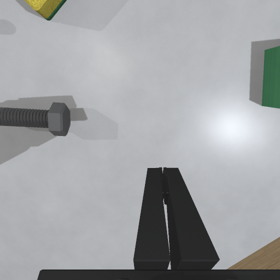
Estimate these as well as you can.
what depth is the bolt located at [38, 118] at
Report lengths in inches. I'd say 8.1 in.
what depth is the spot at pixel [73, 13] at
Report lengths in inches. I'd say 8.0 in.
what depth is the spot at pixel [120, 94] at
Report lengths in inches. I'd say 8.9 in.
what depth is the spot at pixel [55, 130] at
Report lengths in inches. I'd say 7.9 in.
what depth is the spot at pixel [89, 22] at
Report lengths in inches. I'd say 8.1 in.
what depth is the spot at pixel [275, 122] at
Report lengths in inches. I'd say 9.6 in.
